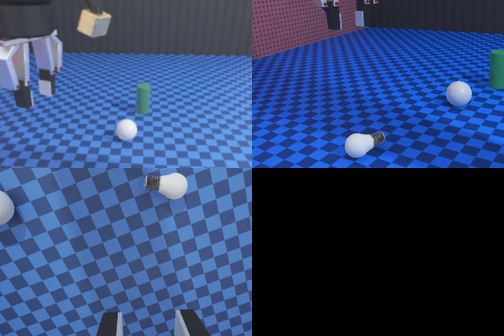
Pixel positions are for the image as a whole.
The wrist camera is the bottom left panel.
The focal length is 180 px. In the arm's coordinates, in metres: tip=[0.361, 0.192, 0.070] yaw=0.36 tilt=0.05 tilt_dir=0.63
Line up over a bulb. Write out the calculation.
Bulb: pixel (167, 184)
Where the gripper would land: (132, 248)
Error right in the picture: about 0.039 m
Error up in the picture: about 0.080 m
Picture right, in the arm's axes = (cos(yaw), sin(yaw)) = (cos(0.36), sin(0.36)) = (0.936, 0.352)
Picture up, in the arm's axes = (-sin(yaw), cos(yaw)) = (-0.352, 0.936)
Move = error right * picture right + error up * picture up = 0.039 * (0.936, 0.352) + 0.080 * (-0.352, 0.936) = (0.008, 0.089) m
Target = tip + move = (0.361, 0.192) + (0.008, 0.089) = (0.369, 0.281) m
Distance to move = sqrt(0.008^2 + 0.089^2) = 0.089 m
Lined up already (within 0.02 m)? 0.089 >= 0.02, so no
